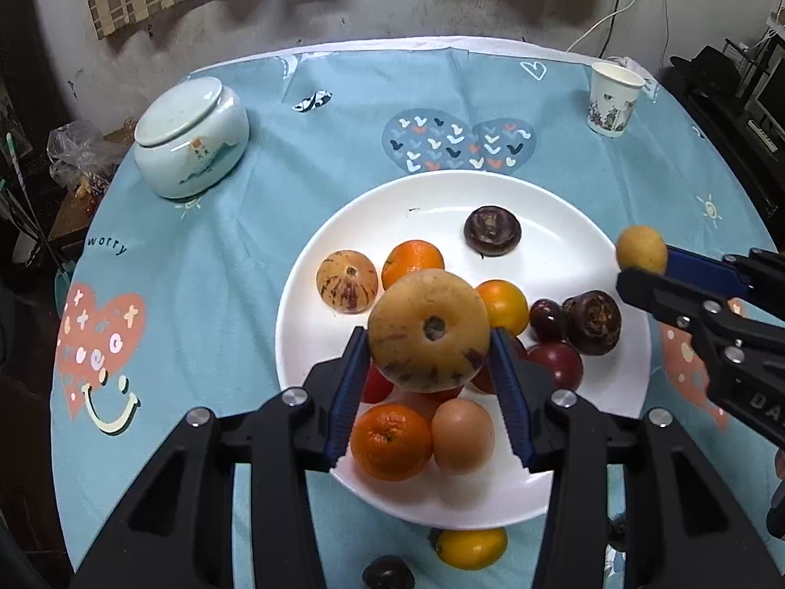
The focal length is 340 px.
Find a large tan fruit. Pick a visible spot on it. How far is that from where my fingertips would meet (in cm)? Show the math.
Where the fingertips would meet: pixel (427, 335), depth ≈ 13.1 cm
Large tan fruit: pixel (429, 324), depth ≈ 11.1 cm
Ahead = object depth - fingertip depth = 11.1 - 13.1 = -2.0 cm
Right of the fingertips ≈ 0.1 cm
Down from the fingertips ≈ -0.9 cm
Distance = sqrt(ahead^2 + right^2 + down^2) = sqrt((-2.0)^2 + 0.1^2 + (-0.9)^2) = 2.2 cm
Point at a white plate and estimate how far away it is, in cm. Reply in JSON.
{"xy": [562, 258], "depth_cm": 25.5}
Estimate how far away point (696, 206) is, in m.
0.31
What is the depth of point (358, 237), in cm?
24.8
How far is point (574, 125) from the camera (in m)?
0.37
